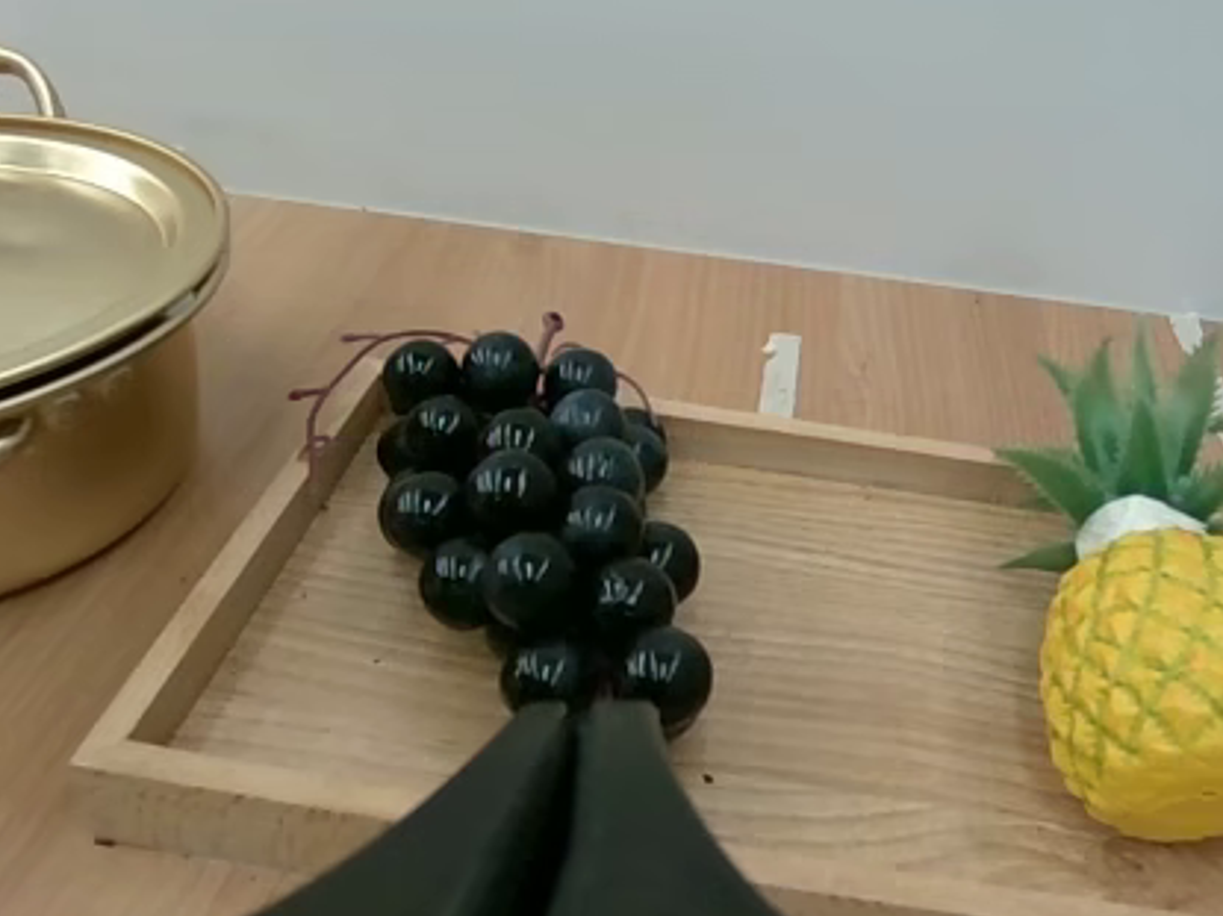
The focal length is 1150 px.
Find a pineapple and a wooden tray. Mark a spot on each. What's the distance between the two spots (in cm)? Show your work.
Pineapple: pixel (1189, 684), depth ≈ 22.1 cm
Wooden tray: pixel (867, 767), depth ≈ 26.2 cm
Offset across the image ≈ 6.3 cm
Depth offset = 26.2 - 22.1 = 4.1 cm
Total distance = √(offset across the image² + depth offset²) = √(6.3² + 4.1²) = 7.5 cm
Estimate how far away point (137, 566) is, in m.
0.305
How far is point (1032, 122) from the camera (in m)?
0.435
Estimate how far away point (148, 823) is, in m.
0.233
